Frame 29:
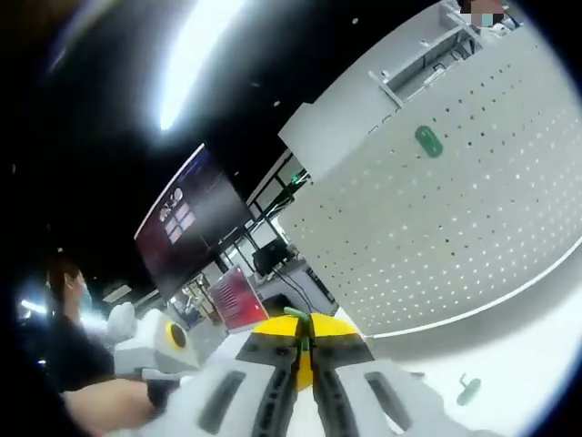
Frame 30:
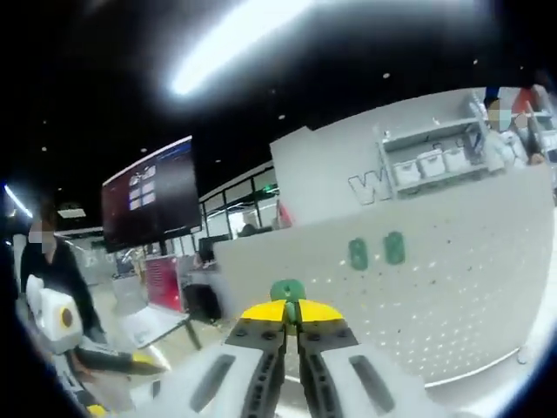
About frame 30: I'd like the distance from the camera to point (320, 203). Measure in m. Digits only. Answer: 2.789
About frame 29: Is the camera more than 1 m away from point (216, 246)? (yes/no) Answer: no
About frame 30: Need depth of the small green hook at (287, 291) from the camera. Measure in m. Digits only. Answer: 0.125
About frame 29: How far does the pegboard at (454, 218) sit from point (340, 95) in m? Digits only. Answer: 2.890
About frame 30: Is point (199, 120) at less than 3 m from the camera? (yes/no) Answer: yes
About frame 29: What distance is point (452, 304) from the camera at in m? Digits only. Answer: 0.249
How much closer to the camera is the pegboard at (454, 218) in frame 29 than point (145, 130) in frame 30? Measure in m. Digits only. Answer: 1.584
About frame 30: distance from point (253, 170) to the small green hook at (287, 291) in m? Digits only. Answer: 4.306
